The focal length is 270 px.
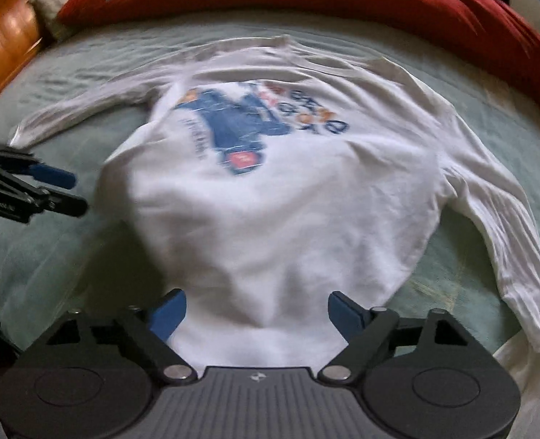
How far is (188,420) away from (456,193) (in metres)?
0.28

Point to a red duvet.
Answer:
(375, 5)

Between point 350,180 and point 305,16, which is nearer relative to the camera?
point 350,180

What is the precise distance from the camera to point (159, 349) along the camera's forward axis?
0.06 meters

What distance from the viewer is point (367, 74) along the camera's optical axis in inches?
11.76

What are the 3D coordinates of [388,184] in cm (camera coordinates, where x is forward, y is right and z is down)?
(22.4, 10.6, -3.2)

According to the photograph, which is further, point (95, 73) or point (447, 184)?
point (95, 73)

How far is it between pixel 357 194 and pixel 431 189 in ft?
0.27

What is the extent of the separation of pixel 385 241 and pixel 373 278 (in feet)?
0.11

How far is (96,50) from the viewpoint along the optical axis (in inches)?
18.15

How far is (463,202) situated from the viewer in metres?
0.21

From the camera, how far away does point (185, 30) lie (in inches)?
16.46

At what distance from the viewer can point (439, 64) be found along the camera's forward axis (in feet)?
1.07

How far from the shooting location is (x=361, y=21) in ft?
1.28

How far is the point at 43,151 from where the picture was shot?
29.5cm

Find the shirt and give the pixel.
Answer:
[285, 219]

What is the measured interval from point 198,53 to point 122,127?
7.04 inches

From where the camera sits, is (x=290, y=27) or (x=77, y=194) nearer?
(x=77, y=194)

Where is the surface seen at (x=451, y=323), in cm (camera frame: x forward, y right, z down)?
(7.0, 6.1, 3.4)
